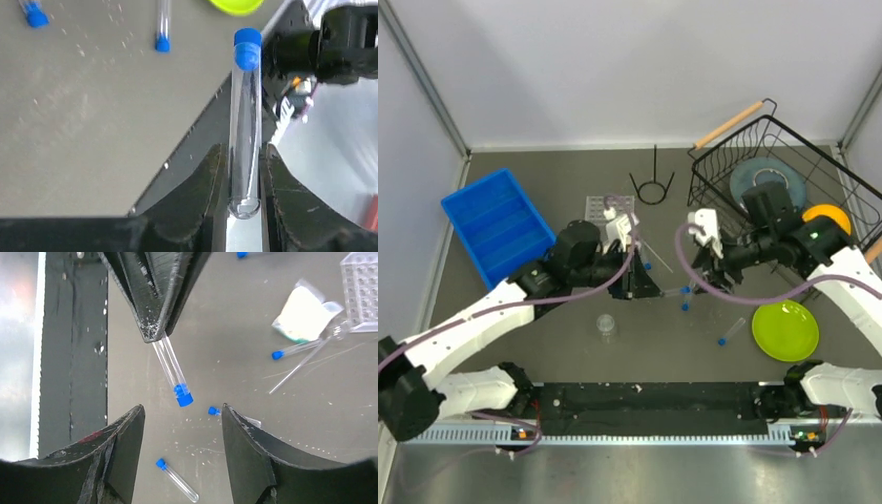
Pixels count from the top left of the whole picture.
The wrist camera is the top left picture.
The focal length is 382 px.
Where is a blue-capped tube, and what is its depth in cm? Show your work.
Position in the image: (245, 125)
Endpoints: (230, 123), (260, 124)
Size in pixels = sqrt((260 - 230)^2 + (124 - 123)^2) = 30 px
True size ≈ 1.2 cm
Depth = focal length * true size / size in pixels = 382 * 1.2 / 30 = 15.3 cm
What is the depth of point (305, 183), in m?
0.585
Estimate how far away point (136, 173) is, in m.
0.358
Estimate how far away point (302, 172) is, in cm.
58.0
